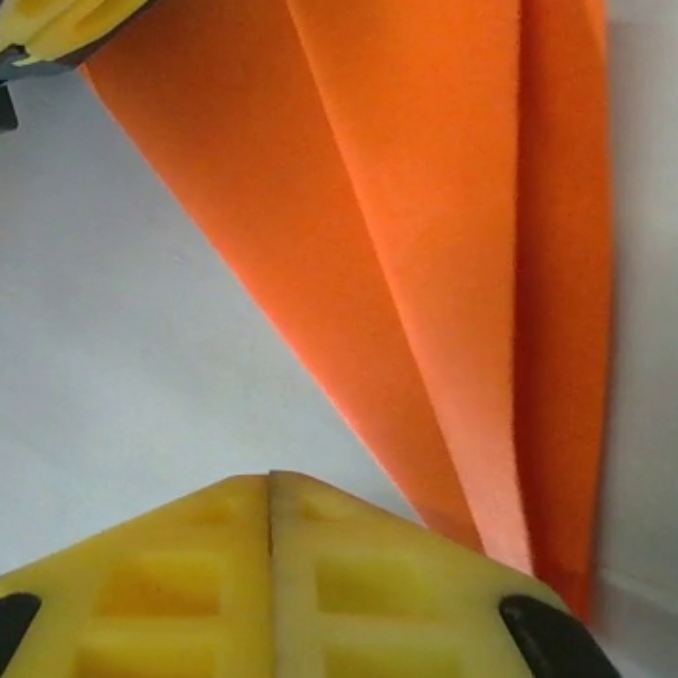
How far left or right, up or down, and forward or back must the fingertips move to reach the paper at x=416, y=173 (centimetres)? right 1.9, up 3.7 and forward 2.4
